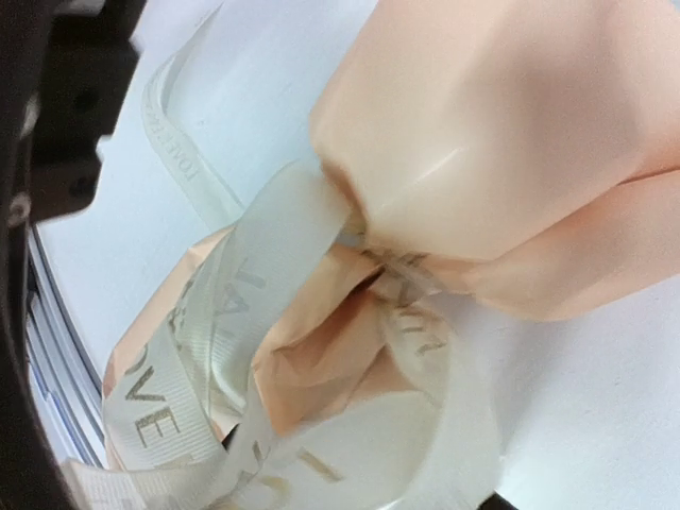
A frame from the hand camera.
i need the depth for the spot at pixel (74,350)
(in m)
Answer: 0.257
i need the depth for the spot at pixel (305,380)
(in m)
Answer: 0.104
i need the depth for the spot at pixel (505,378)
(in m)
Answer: 0.140
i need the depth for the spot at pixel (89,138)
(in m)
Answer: 0.074
